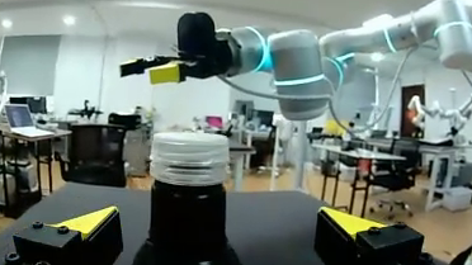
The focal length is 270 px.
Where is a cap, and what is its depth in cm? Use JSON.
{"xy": [185, 157], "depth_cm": 11.6}
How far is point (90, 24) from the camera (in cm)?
323.7
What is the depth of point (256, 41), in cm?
50.1
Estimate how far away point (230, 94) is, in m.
4.116
